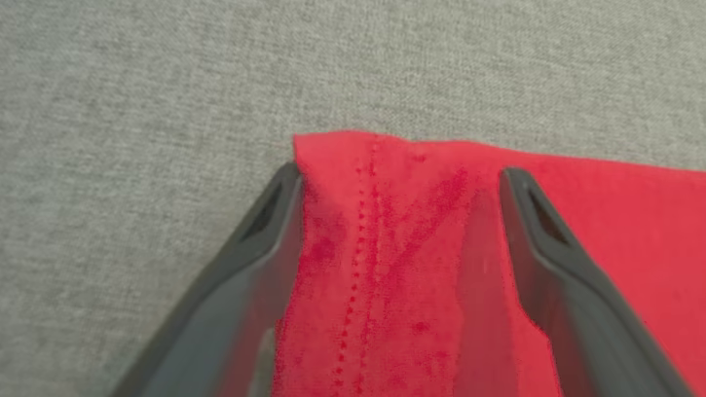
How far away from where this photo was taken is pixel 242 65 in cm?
11.3

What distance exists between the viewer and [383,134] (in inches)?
4.47

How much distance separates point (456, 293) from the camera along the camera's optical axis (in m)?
0.109

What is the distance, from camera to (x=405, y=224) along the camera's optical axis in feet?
0.364

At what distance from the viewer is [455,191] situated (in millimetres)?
115

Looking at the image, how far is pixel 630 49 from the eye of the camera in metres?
0.139

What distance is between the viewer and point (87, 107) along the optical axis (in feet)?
0.340

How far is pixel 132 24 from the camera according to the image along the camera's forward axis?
0.112 meters

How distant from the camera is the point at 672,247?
0.121 meters

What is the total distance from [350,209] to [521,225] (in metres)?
0.037

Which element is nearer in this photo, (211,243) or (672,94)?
(211,243)

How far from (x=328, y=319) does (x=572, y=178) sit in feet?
0.233

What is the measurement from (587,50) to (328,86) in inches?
3.19

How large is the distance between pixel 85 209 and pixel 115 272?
0.014 metres

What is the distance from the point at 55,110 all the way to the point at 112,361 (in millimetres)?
53

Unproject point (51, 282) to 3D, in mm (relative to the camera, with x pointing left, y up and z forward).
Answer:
(55, -15, 92)

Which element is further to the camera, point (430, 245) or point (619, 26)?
point (619, 26)

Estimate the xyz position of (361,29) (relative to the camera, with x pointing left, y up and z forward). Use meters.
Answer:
(-0.002, 0.045, 0.123)

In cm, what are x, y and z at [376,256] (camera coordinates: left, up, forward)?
(-0.5, -1.3, 10.8)

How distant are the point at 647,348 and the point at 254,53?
0.326 feet

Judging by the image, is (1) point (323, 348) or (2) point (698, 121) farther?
(2) point (698, 121)
